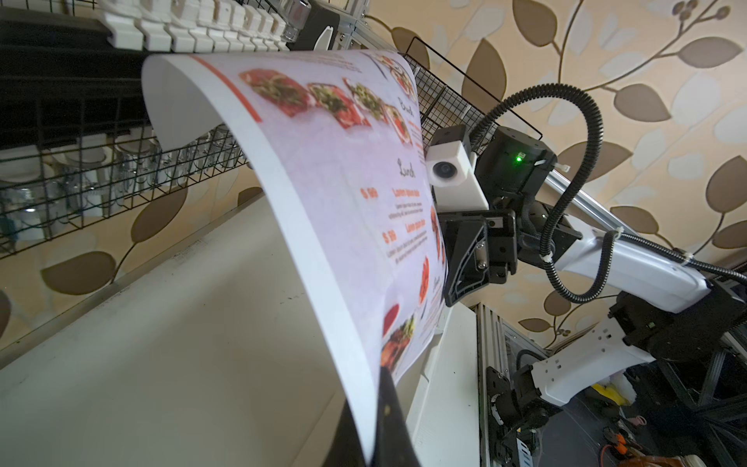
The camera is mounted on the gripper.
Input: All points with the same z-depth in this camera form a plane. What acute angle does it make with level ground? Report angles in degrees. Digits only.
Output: 55
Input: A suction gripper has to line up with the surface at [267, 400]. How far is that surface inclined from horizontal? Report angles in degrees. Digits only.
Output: 0
